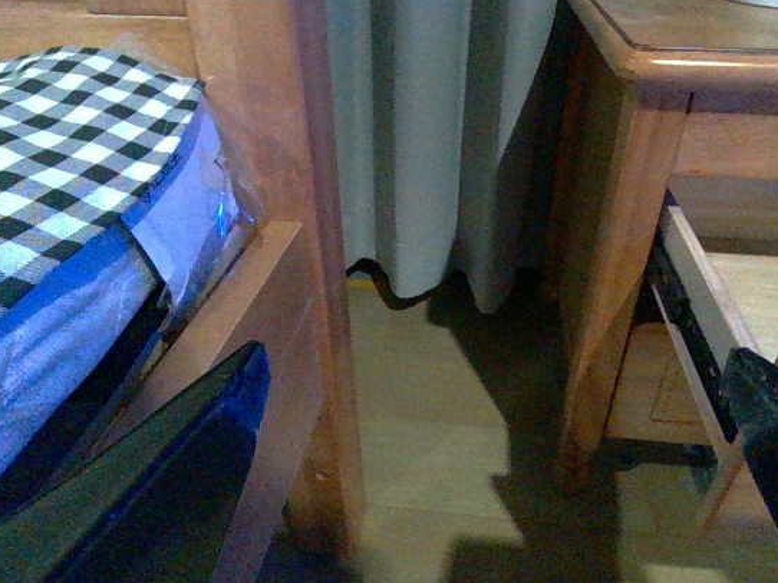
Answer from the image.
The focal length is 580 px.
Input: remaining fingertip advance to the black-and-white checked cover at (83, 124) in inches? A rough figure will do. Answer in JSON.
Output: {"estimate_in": 7}
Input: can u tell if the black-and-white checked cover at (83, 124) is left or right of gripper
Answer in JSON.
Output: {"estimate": "left"}
